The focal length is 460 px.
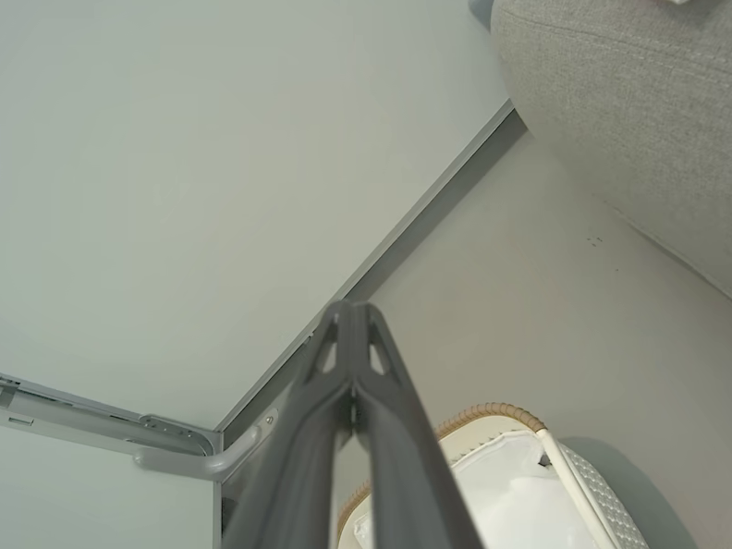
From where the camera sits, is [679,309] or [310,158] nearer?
[679,309]

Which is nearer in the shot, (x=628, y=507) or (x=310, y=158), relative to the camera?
(x=628, y=507)

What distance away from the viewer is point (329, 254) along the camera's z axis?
0.85 m

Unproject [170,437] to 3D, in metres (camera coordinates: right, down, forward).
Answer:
(-0.446, 0.371, 0.981)

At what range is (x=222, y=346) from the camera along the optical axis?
91.2 centimetres

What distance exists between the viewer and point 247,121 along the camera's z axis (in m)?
0.68

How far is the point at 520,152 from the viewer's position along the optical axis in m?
0.81

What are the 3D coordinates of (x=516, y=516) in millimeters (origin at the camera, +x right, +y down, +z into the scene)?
(158, 253, 462)

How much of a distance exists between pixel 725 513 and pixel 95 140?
847 millimetres

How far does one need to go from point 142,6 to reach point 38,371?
0.70m

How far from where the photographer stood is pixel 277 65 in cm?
65.0

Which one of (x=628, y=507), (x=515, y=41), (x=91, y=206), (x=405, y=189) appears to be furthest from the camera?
(x=405, y=189)

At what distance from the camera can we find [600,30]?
0.916 ft

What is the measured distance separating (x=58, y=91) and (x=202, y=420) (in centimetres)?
73.4

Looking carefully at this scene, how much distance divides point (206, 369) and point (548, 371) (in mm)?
679

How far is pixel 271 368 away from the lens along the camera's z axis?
981mm

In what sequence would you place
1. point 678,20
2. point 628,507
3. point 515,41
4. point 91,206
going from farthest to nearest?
point 91,206 → point 628,507 → point 515,41 → point 678,20

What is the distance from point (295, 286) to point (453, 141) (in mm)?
379

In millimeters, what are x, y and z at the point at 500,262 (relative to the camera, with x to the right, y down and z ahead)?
(210, -18, 726)

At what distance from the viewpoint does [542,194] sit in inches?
28.58

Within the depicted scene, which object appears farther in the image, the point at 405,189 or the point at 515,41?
the point at 405,189

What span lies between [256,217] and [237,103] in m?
0.18

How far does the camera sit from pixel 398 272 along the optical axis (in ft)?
3.03
